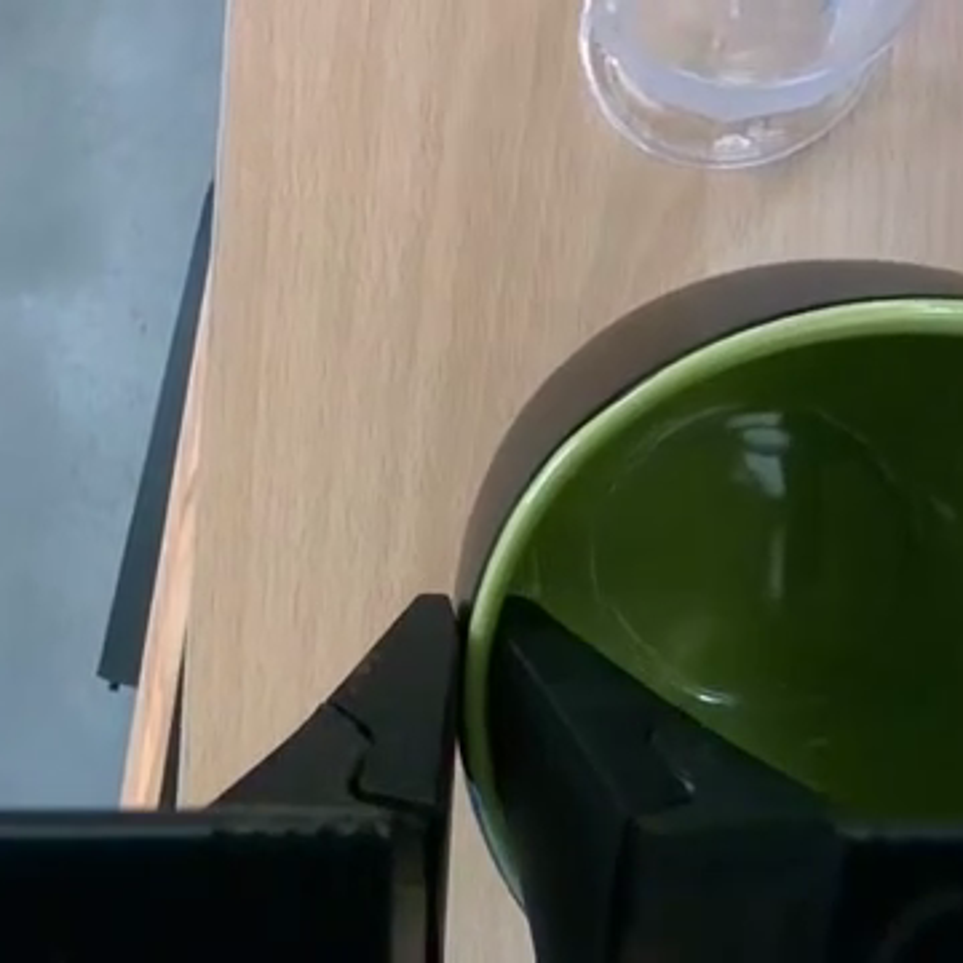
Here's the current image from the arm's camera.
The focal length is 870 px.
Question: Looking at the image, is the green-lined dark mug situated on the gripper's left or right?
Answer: Right

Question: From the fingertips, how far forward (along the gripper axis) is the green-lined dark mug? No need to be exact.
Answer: About 48mm

